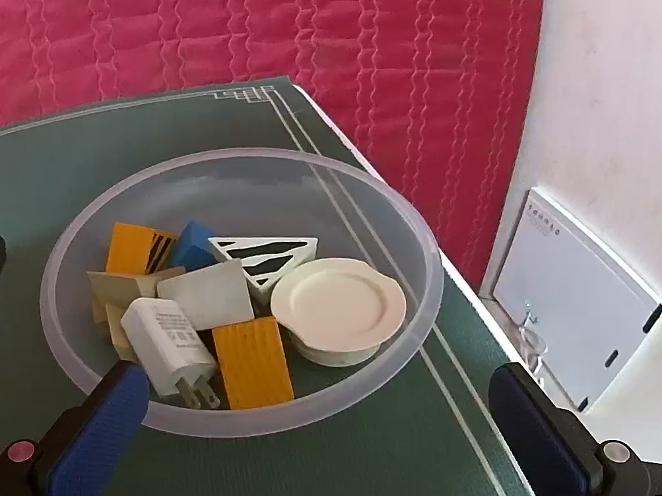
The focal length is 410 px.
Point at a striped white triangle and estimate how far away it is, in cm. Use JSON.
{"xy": [270, 254], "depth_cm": 20.9}
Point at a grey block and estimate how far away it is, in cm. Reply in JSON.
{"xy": [207, 293], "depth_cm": 19.0}
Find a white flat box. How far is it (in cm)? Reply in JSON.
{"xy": [573, 287], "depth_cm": 70.7}
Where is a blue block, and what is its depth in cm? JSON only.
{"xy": [194, 244], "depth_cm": 23.3}
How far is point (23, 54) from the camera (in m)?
0.43
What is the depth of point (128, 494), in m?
0.14
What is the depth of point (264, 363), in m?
0.18
